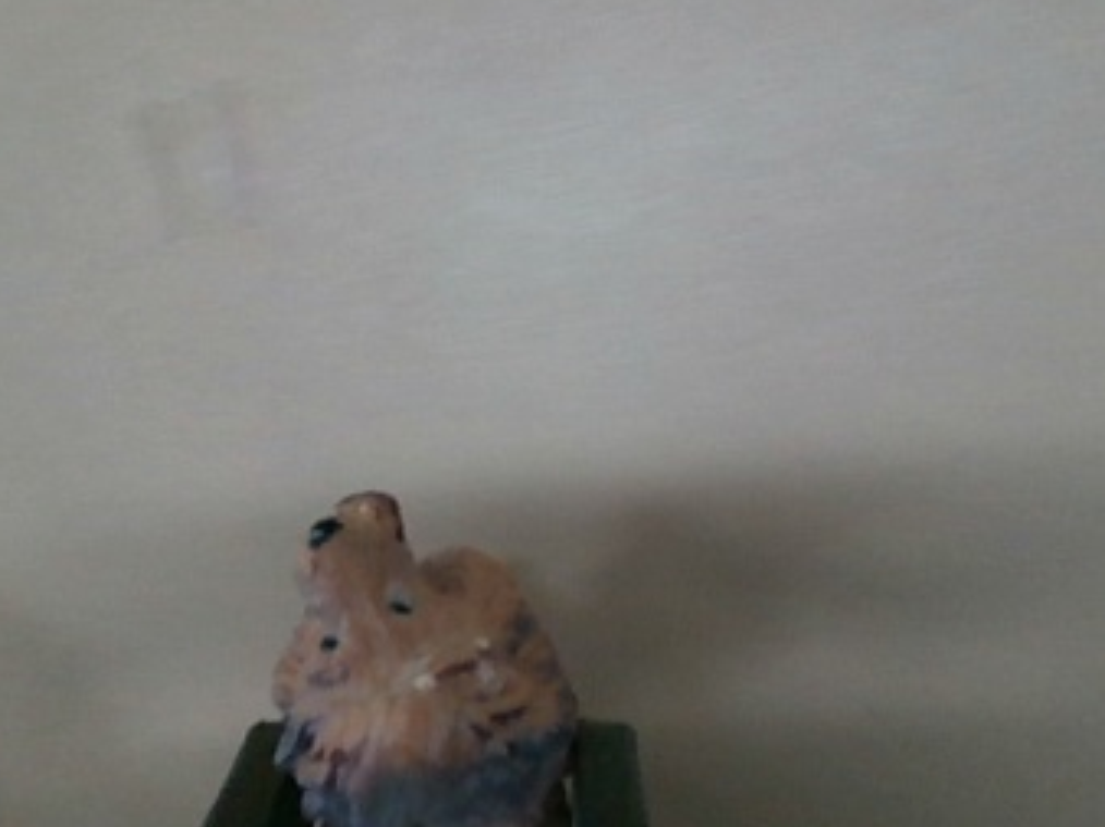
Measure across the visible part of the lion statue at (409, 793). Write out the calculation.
True size ~ 2.8 cm
Edges: (301, 796), (563, 789)
Apparent size = sqrt((563 - 301)**2 + (796 - 789)**2) = 262 px
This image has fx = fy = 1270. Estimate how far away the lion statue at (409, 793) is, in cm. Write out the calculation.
Distance from the camera = focal length * true size / apparent size = 1270 * 2.8 / 262 = 13.6 cm
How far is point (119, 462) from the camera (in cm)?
24.8
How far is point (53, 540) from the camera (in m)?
0.250
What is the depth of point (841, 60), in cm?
23.4
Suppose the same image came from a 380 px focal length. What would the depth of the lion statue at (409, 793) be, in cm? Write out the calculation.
Distance from the camera = focal length * true size / apparent size = 380 * 2.8 / 262 = 4.1 cm
